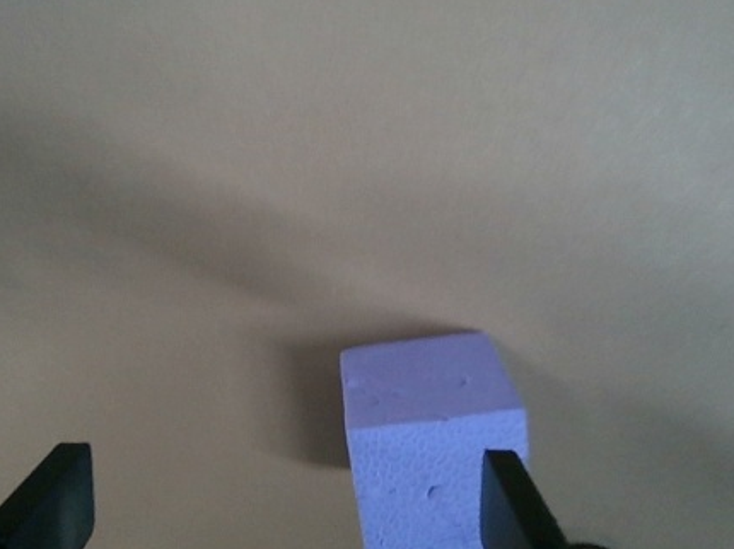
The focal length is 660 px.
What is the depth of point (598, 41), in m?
0.234
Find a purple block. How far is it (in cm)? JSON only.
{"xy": [429, 403], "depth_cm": 21.9}
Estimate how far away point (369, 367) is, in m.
0.249
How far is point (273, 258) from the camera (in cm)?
25.7
